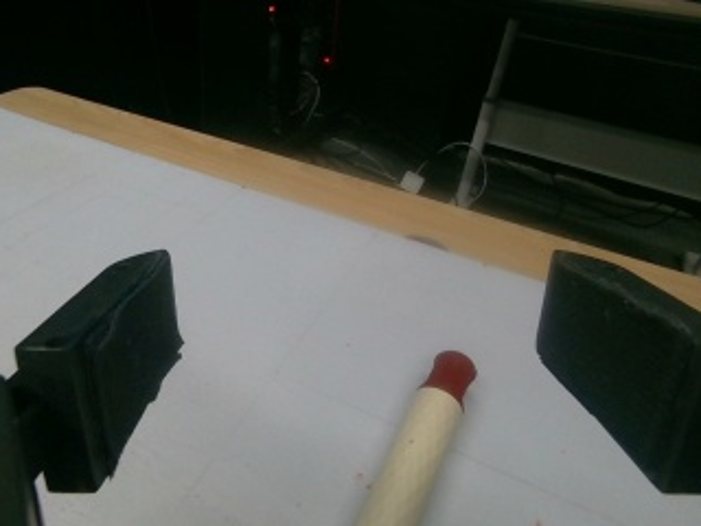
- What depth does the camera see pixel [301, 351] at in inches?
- 10.3 in
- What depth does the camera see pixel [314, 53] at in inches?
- 71.5 in
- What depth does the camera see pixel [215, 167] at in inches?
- 17.5 in
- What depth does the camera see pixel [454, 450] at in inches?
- 8.8 in
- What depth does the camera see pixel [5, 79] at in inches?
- 45.0 in
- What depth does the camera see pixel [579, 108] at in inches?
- 56.0 in
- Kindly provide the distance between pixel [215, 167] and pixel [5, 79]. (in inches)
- 43.0 in
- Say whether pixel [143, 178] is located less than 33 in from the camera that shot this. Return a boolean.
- true
